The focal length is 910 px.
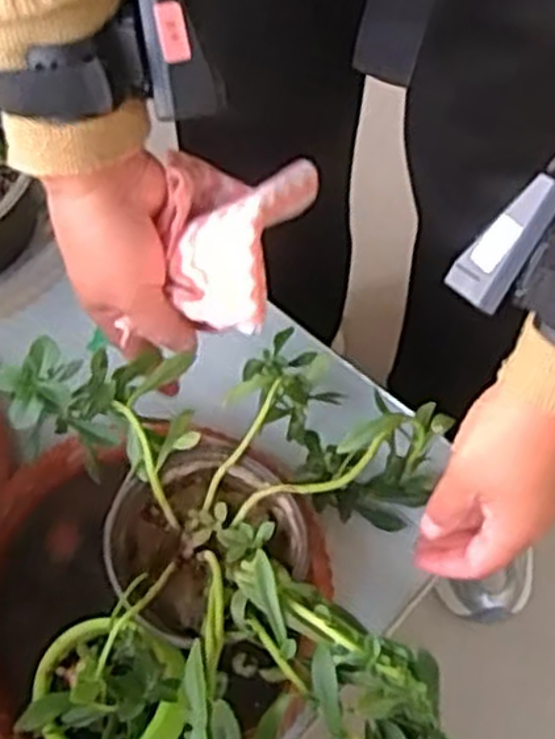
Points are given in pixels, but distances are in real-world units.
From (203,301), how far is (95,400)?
3.16 inches

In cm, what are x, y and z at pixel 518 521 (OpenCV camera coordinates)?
(11.8, 7.4, 44.2)

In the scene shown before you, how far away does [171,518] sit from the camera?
1.597 ft

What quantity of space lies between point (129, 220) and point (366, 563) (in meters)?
0.240

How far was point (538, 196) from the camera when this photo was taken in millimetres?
410

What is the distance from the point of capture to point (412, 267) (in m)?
0.883

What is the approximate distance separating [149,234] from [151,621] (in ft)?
0.637

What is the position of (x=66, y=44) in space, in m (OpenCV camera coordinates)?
(-0.091, -0.140, 0.401)

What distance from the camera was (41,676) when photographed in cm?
45.0

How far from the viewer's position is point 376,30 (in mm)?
445

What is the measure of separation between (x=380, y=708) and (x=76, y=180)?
287 millimetres

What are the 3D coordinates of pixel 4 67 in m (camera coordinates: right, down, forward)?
(-0.118, -0.131, 0.403)

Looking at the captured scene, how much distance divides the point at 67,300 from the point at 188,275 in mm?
174

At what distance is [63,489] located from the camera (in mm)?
551

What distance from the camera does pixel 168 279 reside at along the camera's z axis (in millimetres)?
483

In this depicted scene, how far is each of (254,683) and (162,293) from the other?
0.223 metres

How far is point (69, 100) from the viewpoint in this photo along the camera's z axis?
15.90 inches

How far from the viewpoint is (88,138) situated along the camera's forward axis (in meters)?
0.425
